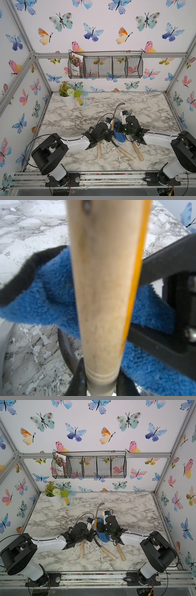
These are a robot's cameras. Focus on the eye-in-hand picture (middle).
Work out how far pixel [178, 236] is from the camera's viewpoint. Don't use digits.
=> Thirty-eight centimetres
Work out how far pixel [29, 341] is from the camera's viewpoint. Don't use digits.
=> Fifteen centimetres
Work out how far pixel [7, 248] is from the camera's viewpoint. Don't use digits.
=> Nineteen centimetres
